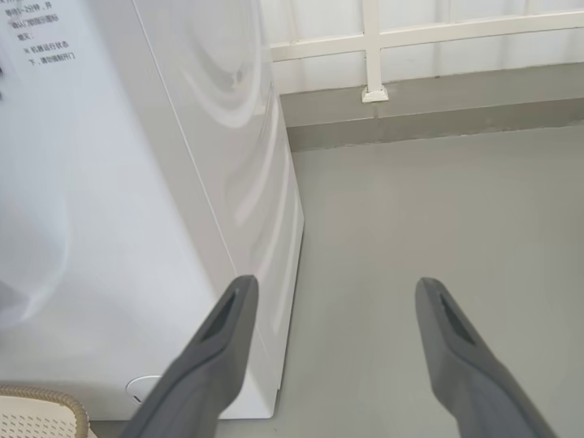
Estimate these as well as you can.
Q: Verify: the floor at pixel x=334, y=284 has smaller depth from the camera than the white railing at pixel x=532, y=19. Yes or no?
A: Yes.
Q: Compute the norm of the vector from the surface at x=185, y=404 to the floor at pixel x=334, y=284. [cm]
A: The distance is about 57.9 cm.
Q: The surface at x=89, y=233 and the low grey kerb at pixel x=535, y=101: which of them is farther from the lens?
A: I think the low grey kerb at pixel x=535, y=101.
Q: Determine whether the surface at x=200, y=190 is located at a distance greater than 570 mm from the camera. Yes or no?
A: No.
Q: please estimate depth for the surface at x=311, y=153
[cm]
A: That's 98.4 cm.
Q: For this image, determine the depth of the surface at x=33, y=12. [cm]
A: 21.4 cm from the camera.
